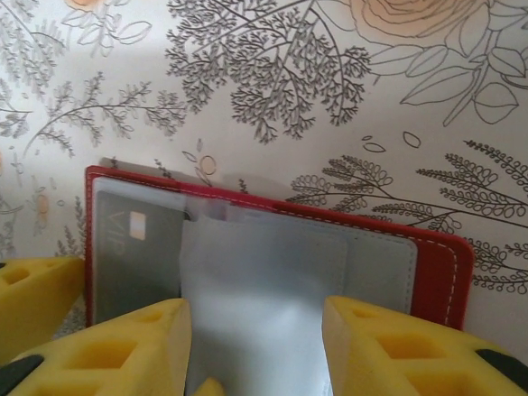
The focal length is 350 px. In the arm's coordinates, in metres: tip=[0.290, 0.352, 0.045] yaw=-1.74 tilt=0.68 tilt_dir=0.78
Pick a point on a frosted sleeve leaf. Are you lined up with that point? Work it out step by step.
Frosted sleeve leaf: at (259, 279)
Where the gripper would land, going straight down: (292, 289)
Gap right in the picture ≈ -0.012 m
Gap up in the picture ≈ 0.002 m
Picture right, in the arm's axes = (cos(yaw), sin(yaw)) = (cos(-1.74), sin(-1.74)) = (-0.168, -0.986)
Picture up, in the arm's axes = (-sin(yaw), cos(yaw)) = (0.986, -0.168)
Move = gap right · picture right + gap up · picture up = -0.012 · (-0.168, -0.986) + 0.002 · (0.986, -0.168) = (0.004, 0.011) m
Goal = tip + move = (0.290, 0.352) + (0.004, 0.011) = (0.294, 0.363) m
Length of the move = √(0.004² + 0.011²) = 0.012 m
Lined up (within 0.02 m)? 0.012 < 0.02, so yes
